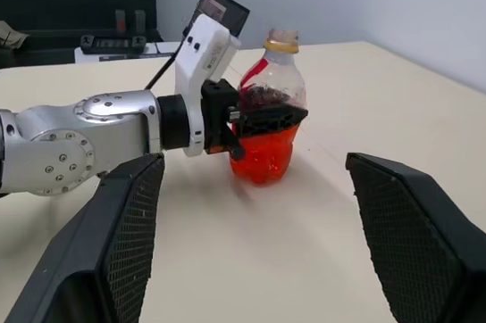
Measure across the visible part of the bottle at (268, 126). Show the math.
Physical size ≈ 14.7 cm
Opposite edges: (261, 183), (282, 30)
Size in the image = sqrt((282 - 261)^2 + (183 - 30)^2) = 154 px
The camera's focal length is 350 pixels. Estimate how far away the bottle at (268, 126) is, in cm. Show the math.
Depth = focal length * physical size / size in the image = 350 * 14.7 / 154 = 33.4 cm
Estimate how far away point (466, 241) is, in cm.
6.1
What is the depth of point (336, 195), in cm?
34.0
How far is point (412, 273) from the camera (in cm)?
7.0
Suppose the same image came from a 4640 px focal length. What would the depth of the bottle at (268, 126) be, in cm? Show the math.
Depth = focal length * physical size / size in the image = 4640 * 14.7 / 154 = 442.9 cm
